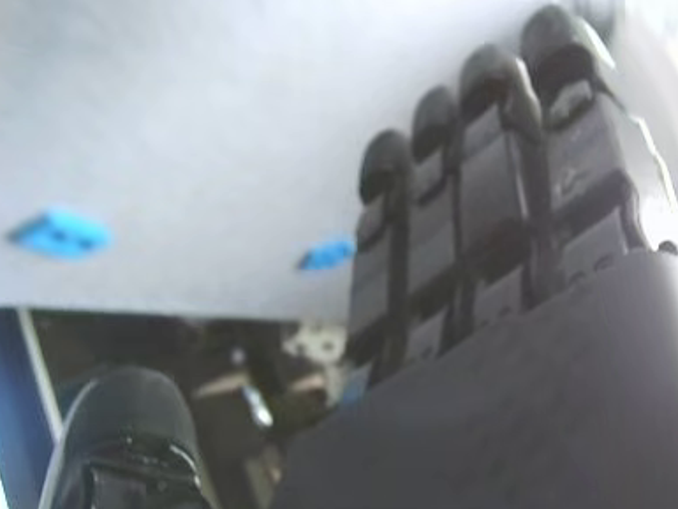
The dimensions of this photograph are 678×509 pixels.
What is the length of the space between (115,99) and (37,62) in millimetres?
37

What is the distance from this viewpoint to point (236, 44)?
0.874 ft

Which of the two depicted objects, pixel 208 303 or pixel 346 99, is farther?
pixel 208 303

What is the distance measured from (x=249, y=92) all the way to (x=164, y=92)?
4.1 cm

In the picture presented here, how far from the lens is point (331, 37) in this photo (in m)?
0.287

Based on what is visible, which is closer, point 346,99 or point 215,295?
point 346,99

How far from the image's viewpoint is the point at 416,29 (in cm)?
30.6

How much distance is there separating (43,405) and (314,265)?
320mm

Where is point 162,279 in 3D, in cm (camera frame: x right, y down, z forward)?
(-13.2, 1.9, 45.8)

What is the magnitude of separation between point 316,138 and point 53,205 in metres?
0.146

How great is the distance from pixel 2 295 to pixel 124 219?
0.304ft

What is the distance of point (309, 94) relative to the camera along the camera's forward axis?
0.320 metres

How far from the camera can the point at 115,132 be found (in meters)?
0.288

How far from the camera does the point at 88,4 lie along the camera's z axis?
22.0cm

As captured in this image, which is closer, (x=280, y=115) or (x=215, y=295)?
(x=280, y=115)

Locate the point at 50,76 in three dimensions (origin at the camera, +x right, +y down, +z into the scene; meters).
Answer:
(-0.112, -0.069, 0.243)

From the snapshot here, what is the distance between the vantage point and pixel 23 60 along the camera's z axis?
9.13 inches

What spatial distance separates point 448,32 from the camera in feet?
1.050

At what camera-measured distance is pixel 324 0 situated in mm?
263

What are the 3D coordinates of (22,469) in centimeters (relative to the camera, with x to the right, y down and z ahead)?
(-29.3, 20.1, 57.3)

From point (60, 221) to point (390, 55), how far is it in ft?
0.648
